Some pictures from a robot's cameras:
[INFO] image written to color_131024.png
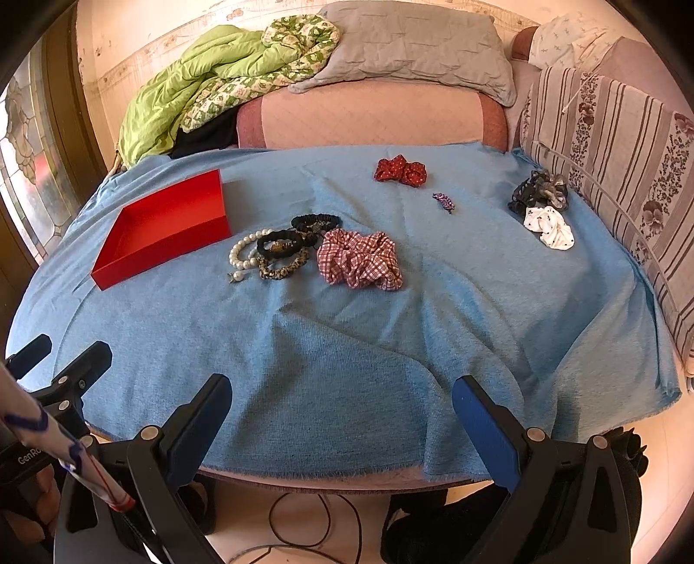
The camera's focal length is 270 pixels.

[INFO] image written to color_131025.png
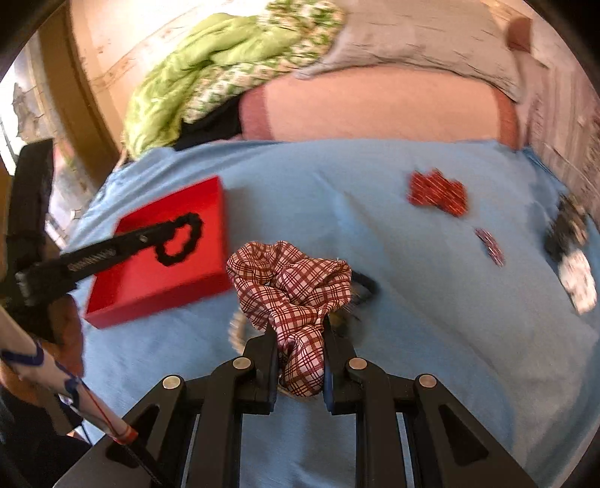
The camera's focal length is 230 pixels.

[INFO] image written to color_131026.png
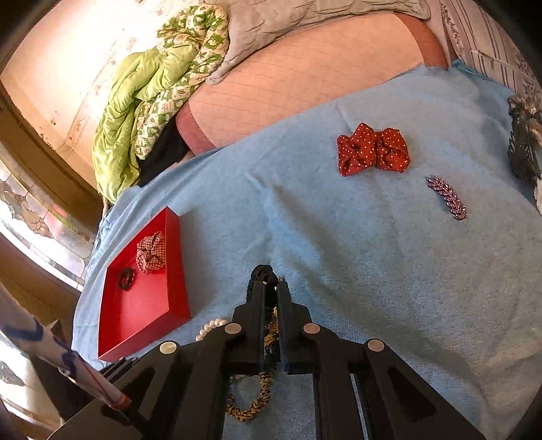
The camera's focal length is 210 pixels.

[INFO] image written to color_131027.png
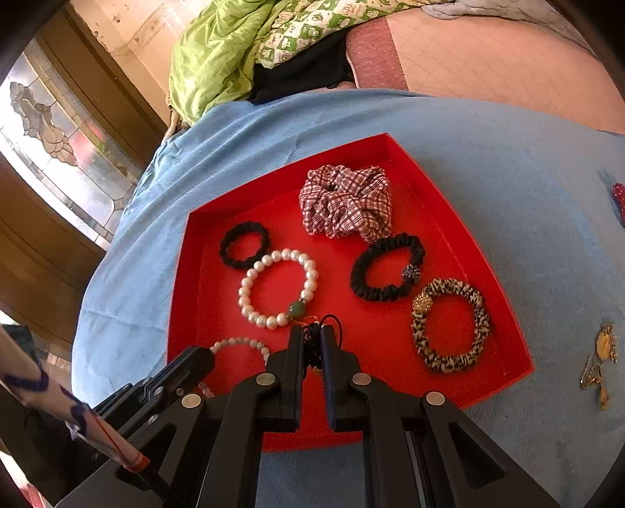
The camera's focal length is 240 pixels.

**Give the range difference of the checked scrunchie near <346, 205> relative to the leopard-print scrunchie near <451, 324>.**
The checked scrunchie near <346, 205> sits 3.8 cm further back.

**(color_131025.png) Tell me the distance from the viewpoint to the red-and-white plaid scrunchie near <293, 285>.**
Somewhere near 12.0 cm.

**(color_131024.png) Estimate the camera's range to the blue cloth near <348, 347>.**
20.9 cm from the camera.

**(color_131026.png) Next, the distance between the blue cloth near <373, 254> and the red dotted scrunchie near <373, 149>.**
About 11.4 cm apart.

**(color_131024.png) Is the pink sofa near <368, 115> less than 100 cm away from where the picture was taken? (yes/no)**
yes

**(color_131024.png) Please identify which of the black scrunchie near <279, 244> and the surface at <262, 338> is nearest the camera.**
The surface at <262, 338> sits closer.

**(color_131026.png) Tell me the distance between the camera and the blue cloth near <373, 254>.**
Maybe 16.8 cm.

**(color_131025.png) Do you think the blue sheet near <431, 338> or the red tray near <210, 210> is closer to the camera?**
The blue sheet is closer to the camera.

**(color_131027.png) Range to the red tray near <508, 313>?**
9.7 cm, roughly.

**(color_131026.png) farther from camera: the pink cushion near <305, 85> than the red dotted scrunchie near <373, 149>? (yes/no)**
yes

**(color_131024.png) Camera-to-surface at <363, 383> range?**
19.6 cm.

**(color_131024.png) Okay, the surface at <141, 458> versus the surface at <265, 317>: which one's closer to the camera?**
The surface at <141, 458> is the nearer one.

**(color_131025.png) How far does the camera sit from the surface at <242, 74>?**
Somewhere near 45.0 cm.

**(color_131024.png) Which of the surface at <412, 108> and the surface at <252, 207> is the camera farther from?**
The surface at <412, 108>, it's more distant.

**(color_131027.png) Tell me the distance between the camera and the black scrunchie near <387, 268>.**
The camera is 17.1 cm from the black scrunchie near <387, 268>.

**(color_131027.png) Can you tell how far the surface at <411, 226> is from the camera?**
Maybe 18.2 cm.

